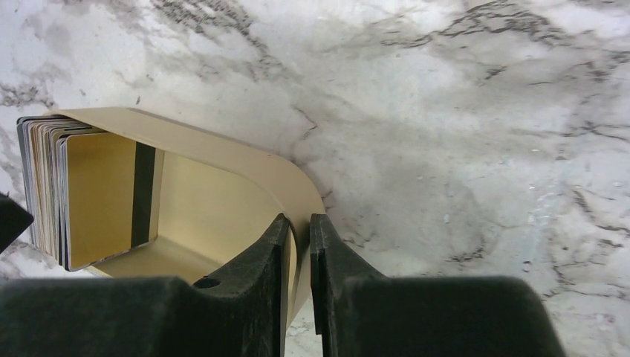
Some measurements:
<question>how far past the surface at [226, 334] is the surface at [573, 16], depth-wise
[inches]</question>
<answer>2.7</answer>
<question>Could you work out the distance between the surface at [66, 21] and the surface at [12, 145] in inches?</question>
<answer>5.8</answer>
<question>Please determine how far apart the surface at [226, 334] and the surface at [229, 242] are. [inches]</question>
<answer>6.7</answer>
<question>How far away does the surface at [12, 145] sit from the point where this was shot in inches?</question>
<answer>11.3</answer>
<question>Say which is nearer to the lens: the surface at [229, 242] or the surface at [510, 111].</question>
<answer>surface at [510, 111]</answer>
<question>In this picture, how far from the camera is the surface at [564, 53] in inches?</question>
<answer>4.7</answer>
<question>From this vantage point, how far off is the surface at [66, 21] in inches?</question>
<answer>8.6</answer>
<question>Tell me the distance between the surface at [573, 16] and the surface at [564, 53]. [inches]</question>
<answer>0.5</answer>
